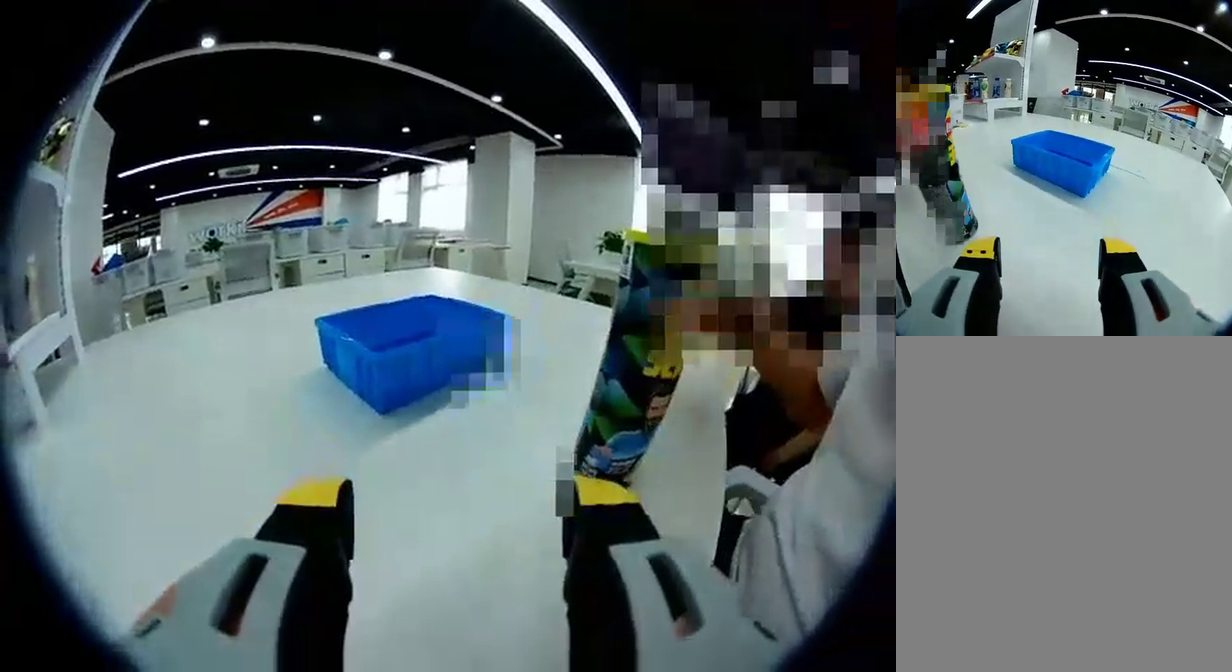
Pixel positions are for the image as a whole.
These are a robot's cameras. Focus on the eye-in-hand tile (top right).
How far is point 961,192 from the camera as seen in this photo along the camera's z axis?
0.484 feet

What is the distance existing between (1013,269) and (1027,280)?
0.93 inches

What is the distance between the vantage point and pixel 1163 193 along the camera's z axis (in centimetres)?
33.9

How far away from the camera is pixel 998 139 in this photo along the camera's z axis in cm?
58.6

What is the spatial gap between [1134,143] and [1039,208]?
692mm

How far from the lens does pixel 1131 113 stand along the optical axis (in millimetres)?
2000

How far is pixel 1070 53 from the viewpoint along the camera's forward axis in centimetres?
271.9

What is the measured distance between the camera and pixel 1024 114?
1.224 metres

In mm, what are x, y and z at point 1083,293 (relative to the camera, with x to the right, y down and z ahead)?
(27, 151, 130)

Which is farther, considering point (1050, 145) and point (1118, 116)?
point (1118, 116)

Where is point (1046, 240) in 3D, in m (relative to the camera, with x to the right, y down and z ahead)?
(-0.025, 0.108, 0.201)

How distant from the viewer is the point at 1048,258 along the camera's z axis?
0.566ft

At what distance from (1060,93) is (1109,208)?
320.2cm

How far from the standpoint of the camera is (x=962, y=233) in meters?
0.159

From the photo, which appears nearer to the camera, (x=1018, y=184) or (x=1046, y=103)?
(x=1018, y=184)

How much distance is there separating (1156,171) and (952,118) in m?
1.272

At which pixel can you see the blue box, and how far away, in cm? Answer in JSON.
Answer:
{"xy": [1062, 160], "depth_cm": 29.6}

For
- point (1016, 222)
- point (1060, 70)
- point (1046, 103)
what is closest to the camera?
point (1016, 222)
